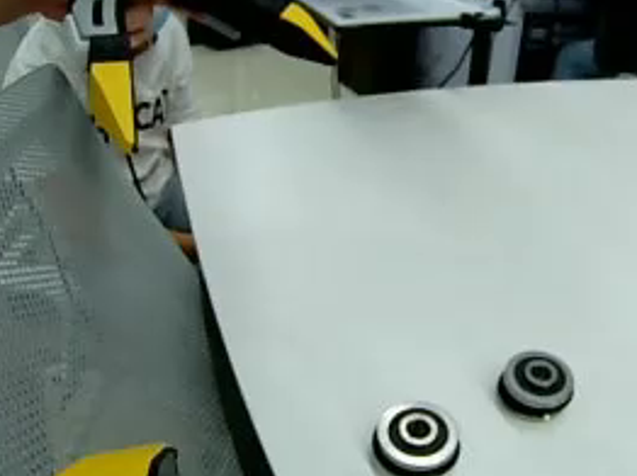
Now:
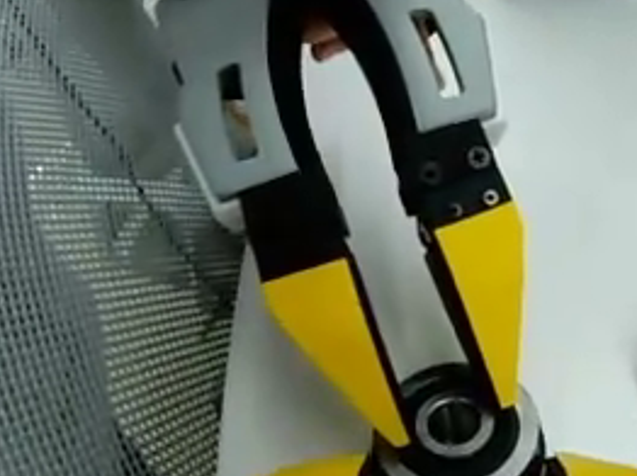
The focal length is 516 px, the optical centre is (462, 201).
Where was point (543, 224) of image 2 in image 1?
[417, 317]
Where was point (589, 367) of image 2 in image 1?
[464, 397]
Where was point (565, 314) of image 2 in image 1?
[444, 370]
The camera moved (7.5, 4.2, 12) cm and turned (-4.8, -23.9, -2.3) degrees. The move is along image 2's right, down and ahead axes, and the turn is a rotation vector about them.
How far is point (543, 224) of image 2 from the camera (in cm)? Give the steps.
In image 1: (417, 317)
Lens distortion: small
Without the rotation = (417, 317) rotated by (4.8, 23.9, 2.3) degrees = (634, 279)
Disparity in x = 634 - 543 = 91 px
Pixels from centre = 634 - 462 = 172 px
Depth = (focal length * move right - pixels from centre * move ahead) / disparity = (516 * 7.5 - 172 * 12) / 91 = (3870 - 2064) / 91 = 1806 / 91 = 19.8 cm
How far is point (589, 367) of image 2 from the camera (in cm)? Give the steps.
In image 1: (464, 397)
Lens distortion: too large to triangulate
Depth by eye: about 14.8 cm
